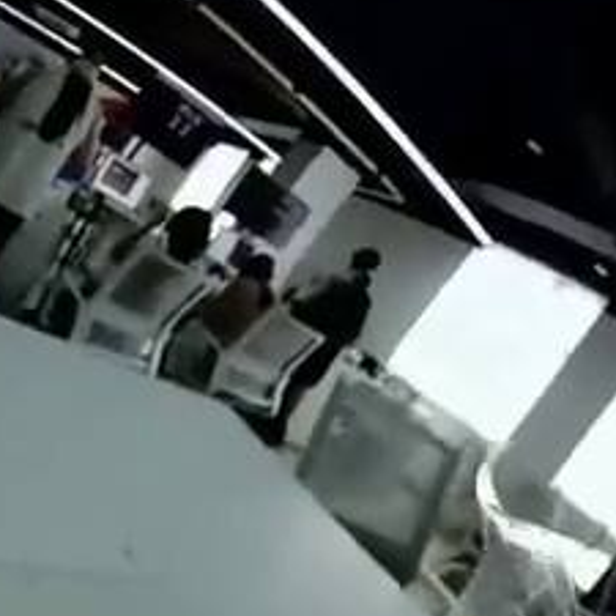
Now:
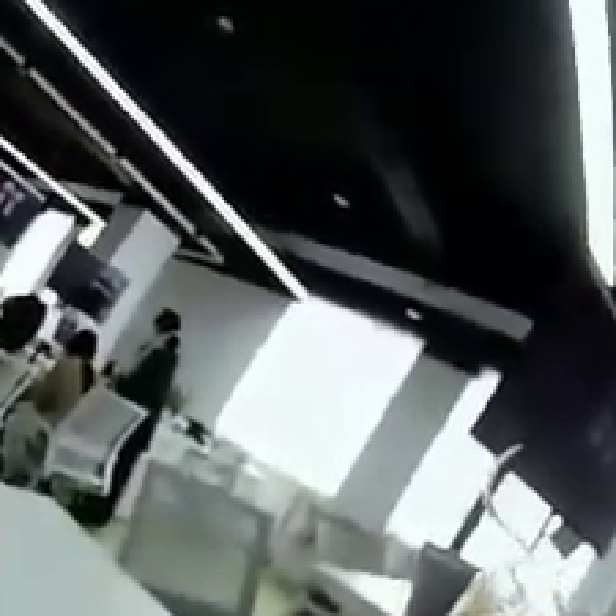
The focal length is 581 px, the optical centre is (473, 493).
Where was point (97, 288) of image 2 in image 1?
[276, 213]
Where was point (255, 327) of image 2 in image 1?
[436, 269]
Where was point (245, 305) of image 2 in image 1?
[425, 246]
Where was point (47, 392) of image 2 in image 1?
[220, 313]
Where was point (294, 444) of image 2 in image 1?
[467, 389]
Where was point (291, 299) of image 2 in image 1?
[474, 245]
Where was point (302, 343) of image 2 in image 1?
[482, 289]
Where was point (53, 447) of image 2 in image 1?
[221, 366]
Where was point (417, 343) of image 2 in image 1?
[600, 301]
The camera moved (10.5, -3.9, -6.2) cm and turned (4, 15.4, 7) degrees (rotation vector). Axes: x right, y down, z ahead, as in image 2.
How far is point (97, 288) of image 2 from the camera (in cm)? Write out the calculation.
Match in image 1: (276, 213)
Lens distortion: too large to triangulate
Estimated depth ≈ 273.8 cm
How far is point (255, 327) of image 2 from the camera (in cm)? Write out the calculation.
Match in image 1: (436, 269)
Lens distortion: too large to triangulate
Estimated depth ≈ 513.4 cm
